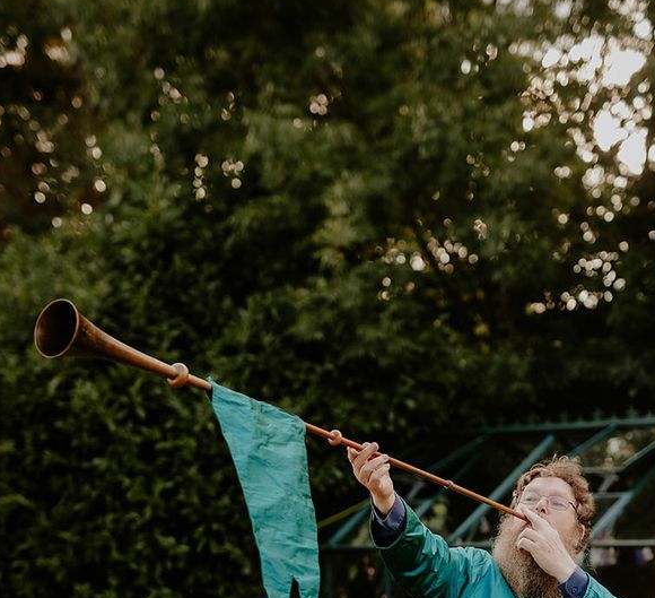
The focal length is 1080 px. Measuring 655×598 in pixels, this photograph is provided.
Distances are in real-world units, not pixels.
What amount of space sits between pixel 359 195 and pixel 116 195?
2125 millimetres

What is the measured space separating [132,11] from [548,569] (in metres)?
7.44

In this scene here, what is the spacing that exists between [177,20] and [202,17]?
0.96ft

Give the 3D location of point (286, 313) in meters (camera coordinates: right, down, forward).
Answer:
(-0.33, 0.12, 8.71)

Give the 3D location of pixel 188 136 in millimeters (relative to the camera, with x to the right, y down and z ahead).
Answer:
(-1189, -1387, 9261)

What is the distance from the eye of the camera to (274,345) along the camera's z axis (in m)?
8.64

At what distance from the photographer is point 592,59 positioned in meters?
9.01

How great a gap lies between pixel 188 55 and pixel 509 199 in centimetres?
313

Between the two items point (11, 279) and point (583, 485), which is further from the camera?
point (11, 279)

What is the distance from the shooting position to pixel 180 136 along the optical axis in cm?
924

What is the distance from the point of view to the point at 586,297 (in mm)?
9746

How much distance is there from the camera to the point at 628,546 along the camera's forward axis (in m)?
6.77

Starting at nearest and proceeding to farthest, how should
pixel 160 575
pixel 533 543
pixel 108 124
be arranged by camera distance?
pixel 533 543 < pixel 160 575 < pixel 108 124

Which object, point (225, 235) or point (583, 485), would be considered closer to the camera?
point (583, 485)

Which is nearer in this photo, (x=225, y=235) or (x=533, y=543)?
(x=533, y=543)

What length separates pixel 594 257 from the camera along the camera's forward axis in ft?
31.8

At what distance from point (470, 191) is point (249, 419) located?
5.79 m

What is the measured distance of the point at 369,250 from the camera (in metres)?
8.87

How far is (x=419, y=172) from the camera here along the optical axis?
8805 mm

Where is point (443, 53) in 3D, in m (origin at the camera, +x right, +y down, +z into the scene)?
(0.94, -1.99, 8.78)

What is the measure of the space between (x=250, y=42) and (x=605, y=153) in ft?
10.7

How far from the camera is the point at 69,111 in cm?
1408

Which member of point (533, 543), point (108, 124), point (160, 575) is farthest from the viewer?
point (108, 124)
